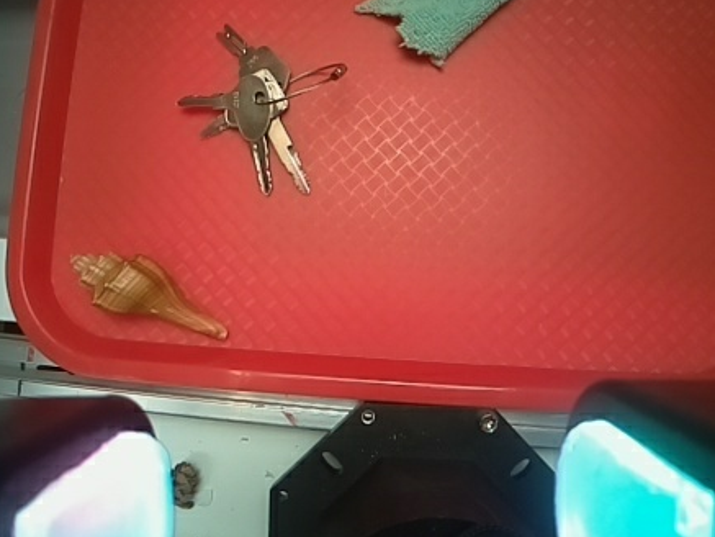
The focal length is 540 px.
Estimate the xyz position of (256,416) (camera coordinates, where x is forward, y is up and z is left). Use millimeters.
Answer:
(285, -78, 53)

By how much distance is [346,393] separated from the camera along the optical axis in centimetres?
27.5

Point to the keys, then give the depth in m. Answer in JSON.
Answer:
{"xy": [254, 110], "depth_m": 0.281}

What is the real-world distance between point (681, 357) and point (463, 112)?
0.172 m

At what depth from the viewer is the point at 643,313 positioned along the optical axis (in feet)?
0.924

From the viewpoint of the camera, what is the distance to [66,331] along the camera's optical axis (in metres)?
0.285

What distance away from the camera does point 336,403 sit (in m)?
0.282

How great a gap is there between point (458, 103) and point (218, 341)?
0.180 m

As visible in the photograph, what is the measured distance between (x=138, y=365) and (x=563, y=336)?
0.222 m

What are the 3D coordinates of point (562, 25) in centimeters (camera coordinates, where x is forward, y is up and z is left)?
(28.6, 13.3, -11.2)

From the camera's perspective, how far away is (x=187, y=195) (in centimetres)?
28.6

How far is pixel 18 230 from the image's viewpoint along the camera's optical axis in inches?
11.02

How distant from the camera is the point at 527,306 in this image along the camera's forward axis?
0.283m

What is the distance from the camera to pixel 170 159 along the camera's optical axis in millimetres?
287

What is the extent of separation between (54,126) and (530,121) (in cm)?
26.1
